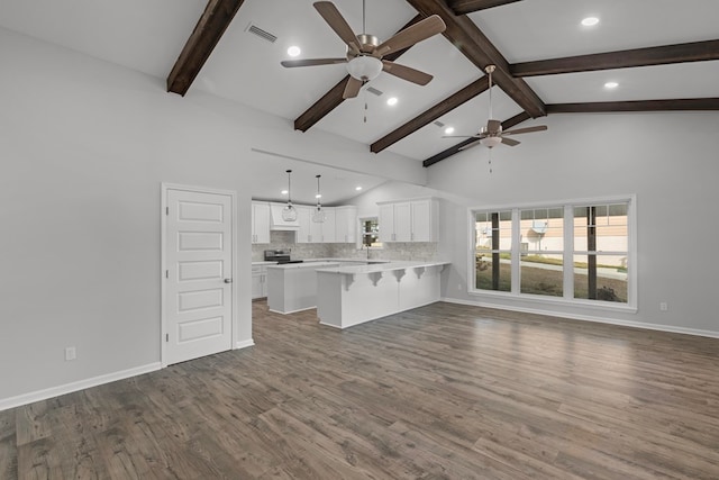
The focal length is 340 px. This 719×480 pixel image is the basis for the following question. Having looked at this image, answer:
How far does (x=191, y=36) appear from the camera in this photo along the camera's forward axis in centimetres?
334

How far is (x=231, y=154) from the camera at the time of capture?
14.6ft

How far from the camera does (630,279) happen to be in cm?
561

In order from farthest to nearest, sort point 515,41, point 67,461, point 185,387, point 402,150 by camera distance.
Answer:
point 402,150
point 515,41
point 185,387
point 67,461

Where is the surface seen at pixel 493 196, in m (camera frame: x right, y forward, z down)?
(2.76, 7.04, -0.90)

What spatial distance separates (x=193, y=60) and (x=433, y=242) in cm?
591

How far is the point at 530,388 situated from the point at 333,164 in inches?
167

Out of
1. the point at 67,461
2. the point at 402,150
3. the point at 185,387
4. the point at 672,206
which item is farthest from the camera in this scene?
the point at 402,150

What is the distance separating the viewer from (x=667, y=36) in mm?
3566

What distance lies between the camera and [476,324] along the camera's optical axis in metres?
5.75

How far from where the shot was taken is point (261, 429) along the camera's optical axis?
2.61 metres

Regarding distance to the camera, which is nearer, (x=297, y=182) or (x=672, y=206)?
(x=672, y=206)

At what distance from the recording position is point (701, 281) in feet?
16.5

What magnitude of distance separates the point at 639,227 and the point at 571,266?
47.3 inches

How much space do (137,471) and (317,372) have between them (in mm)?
1828

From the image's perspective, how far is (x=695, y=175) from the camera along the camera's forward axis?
197 inches

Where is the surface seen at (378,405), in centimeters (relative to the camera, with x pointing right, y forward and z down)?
(16, 298, 144)

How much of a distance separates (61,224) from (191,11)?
2.33 metres

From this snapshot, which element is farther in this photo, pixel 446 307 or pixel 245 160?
pixel 446 307

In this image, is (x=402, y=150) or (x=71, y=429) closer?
(x=71, y=429)

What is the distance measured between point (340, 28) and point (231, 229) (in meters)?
2.90

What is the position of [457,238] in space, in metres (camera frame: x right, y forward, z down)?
(2.18, 7.61, -0.02)

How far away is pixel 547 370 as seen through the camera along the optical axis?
12.3ft
